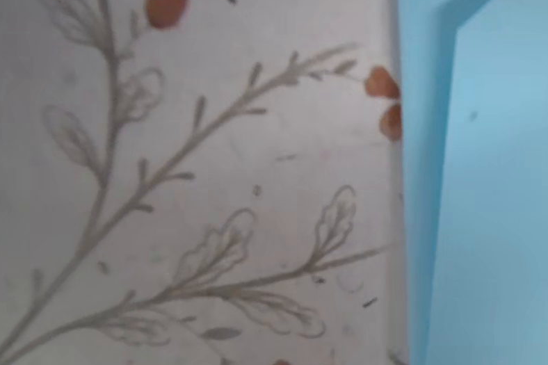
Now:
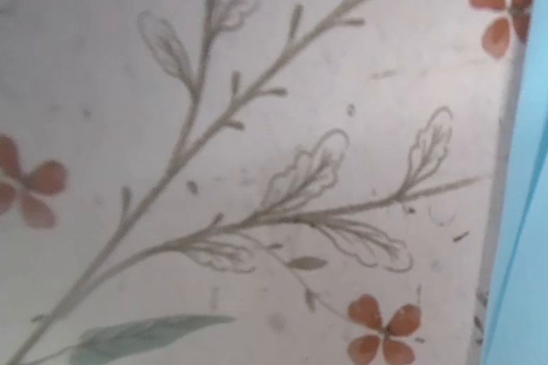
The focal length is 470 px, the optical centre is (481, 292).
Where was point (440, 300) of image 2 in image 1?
[353, 362]
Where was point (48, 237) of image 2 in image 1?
out of view
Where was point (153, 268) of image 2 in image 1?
[66, 345]
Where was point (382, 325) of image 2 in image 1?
out of view
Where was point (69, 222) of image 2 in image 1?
out of view
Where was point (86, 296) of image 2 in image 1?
out of view
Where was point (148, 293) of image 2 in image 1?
out of view
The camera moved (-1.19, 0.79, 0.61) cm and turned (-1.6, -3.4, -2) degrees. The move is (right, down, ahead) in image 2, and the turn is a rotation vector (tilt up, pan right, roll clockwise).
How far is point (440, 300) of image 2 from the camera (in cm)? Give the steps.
In image 1: (353, 362)
Lens distortion: small
With the camera's turn undone = (353, 362) rotated by (1.6, 3.4, 2) degrees = (381, 344)
Shift in x = 381 − 440 = -59 px
Pixels from centre = 381 − 481 = -100 px
Depth = (focal length × move right − pixels from centre × move ahead) ÷ shift = (470 × (-1.19) − (-100) × 0.61) ÷ (-59) = (-559.3 − (-61)) ÷ (-59) = -498.3 ÷ (-59) = 8.4 cm
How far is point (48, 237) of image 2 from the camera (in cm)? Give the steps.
In image 1: out of view, so can't triangulate
Depth by eye ≈ 7.9 cm
